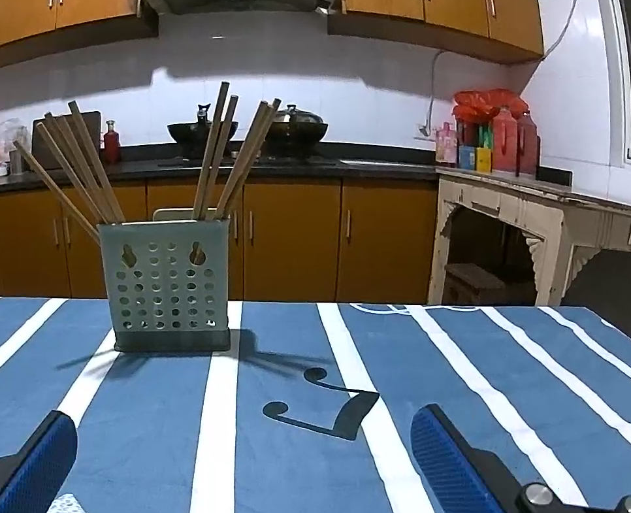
Q1. does the camera sit more than 0.1 m from point (x=557, y=464)
True or false?
A1. True

Q2. What distance is point (x=486, y=106) from the camera at, in m?
A2. 1.92

Q3. Point (x=456, y=41) is less than 2.4 m from camera, true? True or false?
A3. True

Q4. camera to point (x=426, y=178) distance pls
[m]
A4. 1.60

Q5. What distance separates point (x=557, y=464) from point (x=456, y=41), in m?
A5. 2.14

